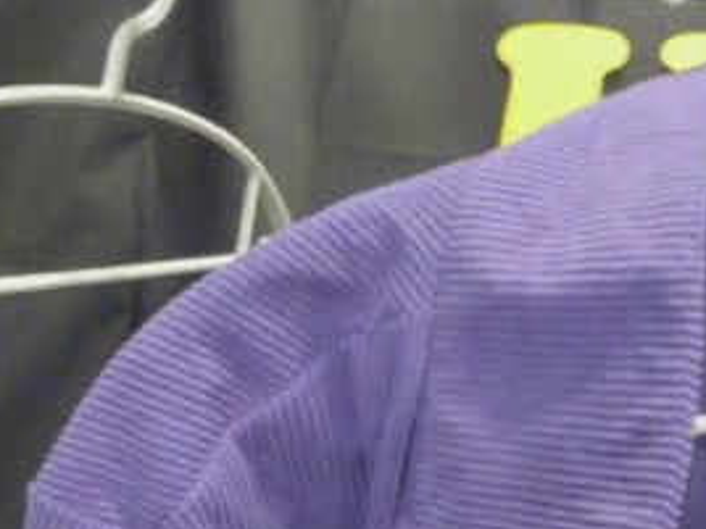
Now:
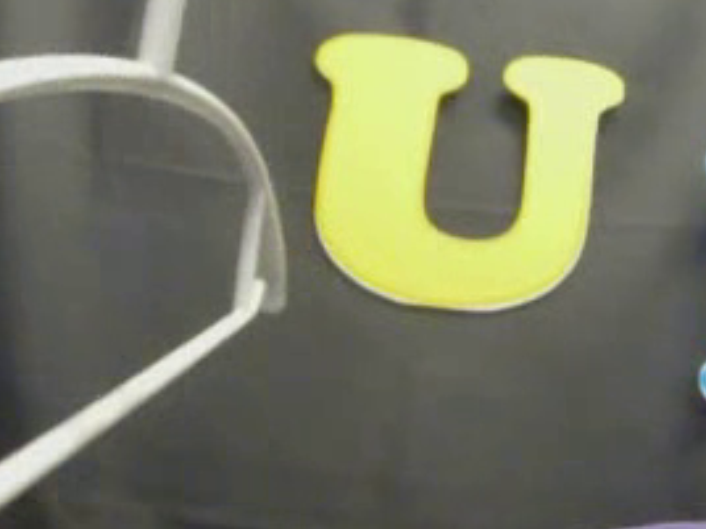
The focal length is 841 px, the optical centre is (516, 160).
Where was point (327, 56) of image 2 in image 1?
[506, 44]
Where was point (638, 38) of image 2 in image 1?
out of view
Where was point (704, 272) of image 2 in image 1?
out of view
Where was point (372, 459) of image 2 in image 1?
hidden
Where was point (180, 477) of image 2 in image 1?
hidden
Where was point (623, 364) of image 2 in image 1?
out of view
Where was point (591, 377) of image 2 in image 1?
out of view
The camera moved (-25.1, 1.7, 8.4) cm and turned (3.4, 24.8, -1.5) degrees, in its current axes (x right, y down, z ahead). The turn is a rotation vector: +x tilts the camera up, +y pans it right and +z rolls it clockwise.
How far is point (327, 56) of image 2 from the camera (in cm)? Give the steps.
Same point in image 1: (506, 44)
Lens distortion: too large to triangulate
Depth by eye ≈ 87.8 cm
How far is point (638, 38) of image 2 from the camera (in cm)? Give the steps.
Same point in image 1: out of view, so can't triangulate
Depth by eye ≈ 97.8 cm
